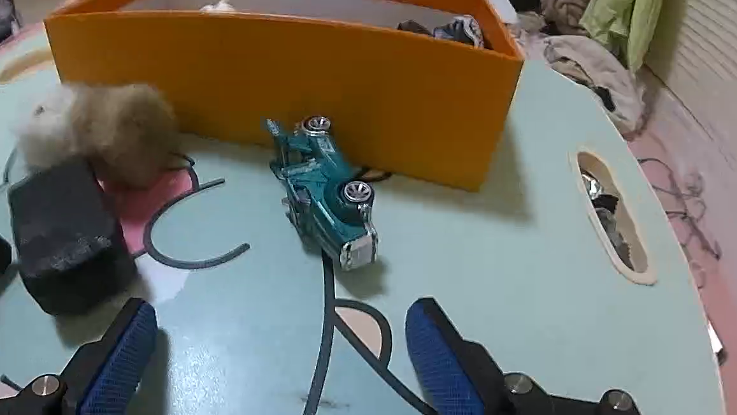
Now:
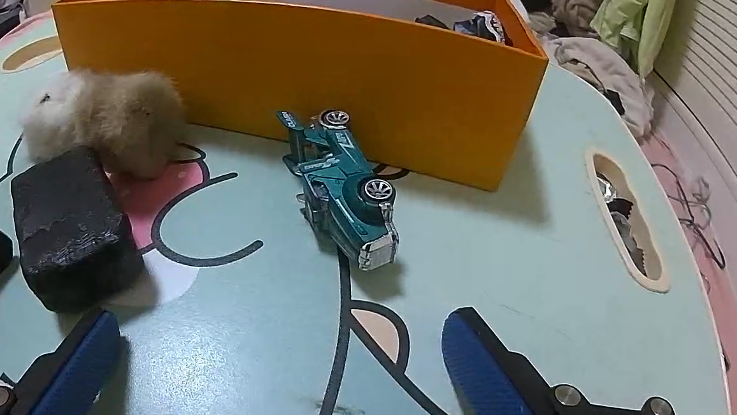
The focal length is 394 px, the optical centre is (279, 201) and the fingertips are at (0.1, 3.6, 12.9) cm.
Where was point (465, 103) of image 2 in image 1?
[443, 108]
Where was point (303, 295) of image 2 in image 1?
[288, 295]
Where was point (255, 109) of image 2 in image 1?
[243, 117]
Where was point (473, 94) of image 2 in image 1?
[450, 99]
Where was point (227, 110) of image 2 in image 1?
[216, 119]
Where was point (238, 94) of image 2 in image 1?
[226, 103]
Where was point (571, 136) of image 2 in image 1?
[558, 135]
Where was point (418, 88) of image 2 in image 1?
[397, 95]
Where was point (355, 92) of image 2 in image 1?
[338, 98]
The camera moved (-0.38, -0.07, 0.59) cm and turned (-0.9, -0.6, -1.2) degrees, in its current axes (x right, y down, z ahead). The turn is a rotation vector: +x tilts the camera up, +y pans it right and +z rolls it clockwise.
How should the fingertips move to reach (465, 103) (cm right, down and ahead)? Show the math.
Same point in image 1: (443, 108)
Lens distortion: too large to triangulate
Depth by eye ≈ 13.5 cm
Right of the camera ≈ 7.1 cm
Down from the camera ≈ -3.7 cm
From the fingertips = (right, down, depth) - fingertips = (7.1, -3.7, 13.5) - (0.1, 3.6, 12.9) = (7.0, -7.3, 0.6) cm
Is that point where the fingertips would close? no
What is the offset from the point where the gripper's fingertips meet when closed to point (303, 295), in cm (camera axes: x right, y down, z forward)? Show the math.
Same point in image 1: (288, 295)
Lens distortion: small
Without the rotation = (288, 295) rotated by (0.9, 0.6, 1.2) degrees = (290, 289)
Parallax in x = 290 - 303 = -13 px
Pixels from centre = 290 - 279 = 11 px
Depth = (focal length × move right - pixels from centre × move ahead) / parallax = (394 × (-0.38) - 11 × 0.59) / (-13) = (-149.72 - 6.49) / (-13) = -156.21 / (-13) = 12.0 cm
Right of the camera = (x - centre x) × depth / focal length = (303 - 279) × 12.0 / 394 = 0.7 cm
Down from the camera = (y - centre y) × depth / focal length = (295 - 201) × 12.0 / 394 = 2.9 cm
From the fingertips = (right, down, depth) - fingertips = (0.7, 2.9, 12.0) - (0.1, 3.6, 12.9) = (0.6, -0.7, -0.9) cm
Is that point where the fingertips would close? yes
